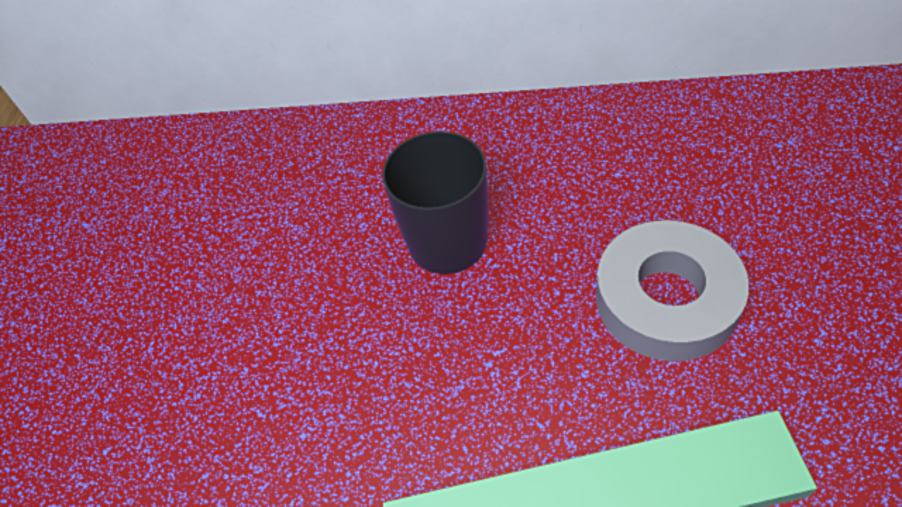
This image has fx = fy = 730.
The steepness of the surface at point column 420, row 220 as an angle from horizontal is 89°.
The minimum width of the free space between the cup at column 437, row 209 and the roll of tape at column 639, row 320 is 2.4 inches.
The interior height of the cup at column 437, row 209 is 2.3 inches.
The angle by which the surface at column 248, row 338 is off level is 0°.
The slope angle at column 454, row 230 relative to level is 88°.
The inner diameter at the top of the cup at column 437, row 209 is 1.9 inches.
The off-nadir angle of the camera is 36°.
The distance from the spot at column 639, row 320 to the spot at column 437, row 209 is 4.3 inches.
